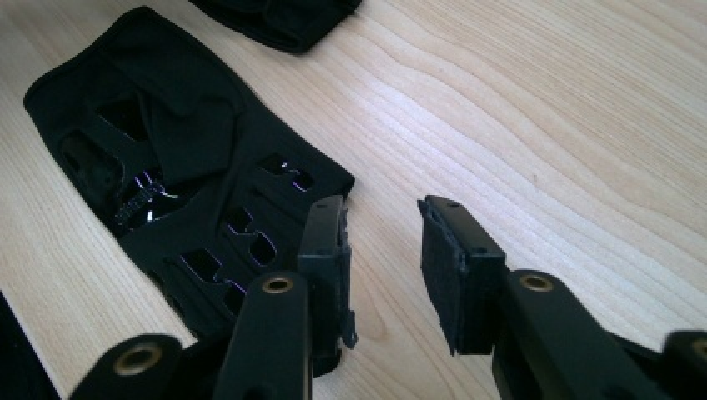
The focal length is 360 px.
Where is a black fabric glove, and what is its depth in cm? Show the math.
Position in the image: (197, 175)
Opposite edges: (106, 225), (257, 99)
Apparent size = √((257 − 106)² + (225 − 99)²) = 197 px
Physical size ≈ 9.8 cm
Depth = focal length × physical size ÷ apparent size = 360 × 9.8 ÷ 197 = 17.9 cm
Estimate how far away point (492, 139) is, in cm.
18.2
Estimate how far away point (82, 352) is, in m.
0.160
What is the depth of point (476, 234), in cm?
8.0
